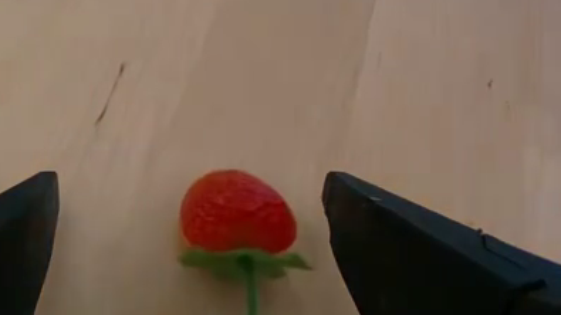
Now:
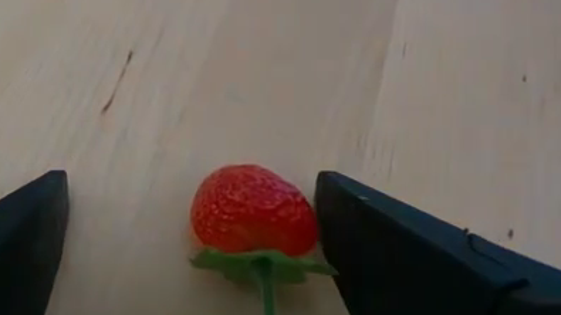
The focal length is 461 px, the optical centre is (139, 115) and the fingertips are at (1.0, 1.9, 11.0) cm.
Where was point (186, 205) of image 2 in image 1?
[175, 208]
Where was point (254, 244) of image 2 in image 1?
[237, 243]
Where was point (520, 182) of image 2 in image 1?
[488, 182]
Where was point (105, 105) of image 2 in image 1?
[99, 116]
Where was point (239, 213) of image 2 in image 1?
[222, 215]
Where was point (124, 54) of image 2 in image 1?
[116, 67]
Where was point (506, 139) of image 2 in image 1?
[474, 142]
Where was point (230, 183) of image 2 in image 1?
[215, 188]
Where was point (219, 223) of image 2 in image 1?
[204, 224]
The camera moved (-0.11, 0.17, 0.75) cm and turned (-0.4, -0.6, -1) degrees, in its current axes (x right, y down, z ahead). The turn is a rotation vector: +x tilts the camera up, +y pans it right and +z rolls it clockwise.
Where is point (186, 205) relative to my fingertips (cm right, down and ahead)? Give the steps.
In image 1: (175, 208)
Lens distortion: small
Corrected for the turn = (175, 208) rotated by (0.4, 0.6, 1) degrees = (178, 205)
Shift in x = 178 − 186 = -8 px, too small to triangulate
Estimated depth ≈ 10.8 cm
Right of the camera = (x − centre x) × depth / focal length = (186 − 139) × 10.8 / 461 = 1.1 cm
Down from the camera = (y − centre y) × depth / focal length = (205 − 115) × 10.8 / 461 = 2.1 cm
From the fingertips = (right, down, depth) − fingertips = (1.1, 2.1, 10.8) − (1.0, 1.9, 11.0) = (0.1, 0.2, -0.2) cm
Would the fingertips close on that exact spot? yes
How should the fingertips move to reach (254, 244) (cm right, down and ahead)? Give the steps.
In image 1: (237, 243)
Lens distortion: small
Corrected for the turn = (237, 243) rotated by (0.4, 0.6, 1) degrees = (240, 242)
Shift in x = 240 − 254 = -14 px
Pixels from centre = 240 − 139 = 101 px
Depth = (focal length × move right − pixels from centre × move ahead) / shift = (461 × (-0.11) − 101 × 0.75) / (-14) = (-50.71 − 75.75) / (-14) = -126.46 / (-14) = 9.0 cm
Right of the camera = (x − centre x) × depth / focal length = (254 − 139) × 9.0 / 461 = 2.2 cm
Down from the camera = (y − centre y) × depth / focal length = (244 − 115) × 9.0 / 461 = 2.5 cm
From the fingertips = (right, down, depth) − fingertips = (2.2, 2.5, 9.0) − (1.0, 1.9, 11.0) = (1.2, 0.6, -2.0) cm
Would the fingertips close on that exact spot? yes
